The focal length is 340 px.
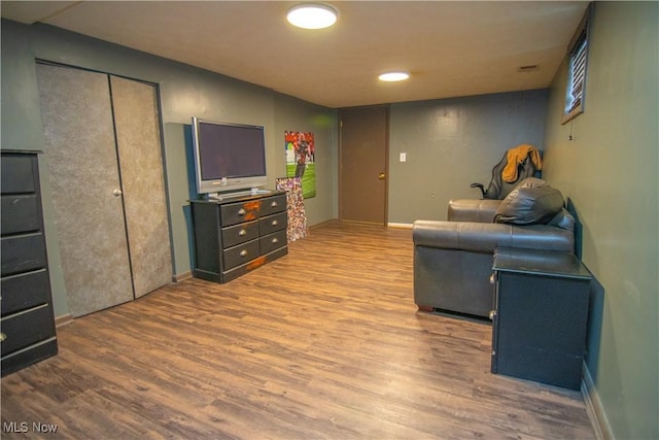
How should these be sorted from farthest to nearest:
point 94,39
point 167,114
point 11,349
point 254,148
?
1. point 254,148
2. point 167,114
3. point 94,39
4. point 11,349

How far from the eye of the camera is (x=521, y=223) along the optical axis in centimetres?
229

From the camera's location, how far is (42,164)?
2.45 m

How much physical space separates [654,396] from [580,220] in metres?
1.42

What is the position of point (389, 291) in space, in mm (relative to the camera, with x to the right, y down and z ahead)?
(571, 673, 3244)

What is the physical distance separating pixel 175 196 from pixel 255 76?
1.67m

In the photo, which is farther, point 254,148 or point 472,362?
point 254,148

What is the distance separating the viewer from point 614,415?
141 centimetres

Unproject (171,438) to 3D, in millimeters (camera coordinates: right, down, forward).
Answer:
(-714, 986, 1547)

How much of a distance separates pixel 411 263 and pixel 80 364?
3.22 m

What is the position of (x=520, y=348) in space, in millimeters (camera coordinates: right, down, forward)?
(1067, 719, 1913)

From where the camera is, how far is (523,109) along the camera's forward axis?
17.0 ft

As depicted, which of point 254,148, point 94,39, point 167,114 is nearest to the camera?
point 94,39

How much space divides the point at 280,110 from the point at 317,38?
8.06 feet

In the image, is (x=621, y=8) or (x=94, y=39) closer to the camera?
(x=621, y=8)

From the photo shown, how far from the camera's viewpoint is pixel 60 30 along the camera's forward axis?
250cm

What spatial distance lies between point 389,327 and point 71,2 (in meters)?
2.94

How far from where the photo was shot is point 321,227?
6.29 m

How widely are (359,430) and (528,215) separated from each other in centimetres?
168

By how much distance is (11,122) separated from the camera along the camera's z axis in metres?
2.25

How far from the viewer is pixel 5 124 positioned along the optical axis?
222 centimetres

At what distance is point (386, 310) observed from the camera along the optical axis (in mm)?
2826
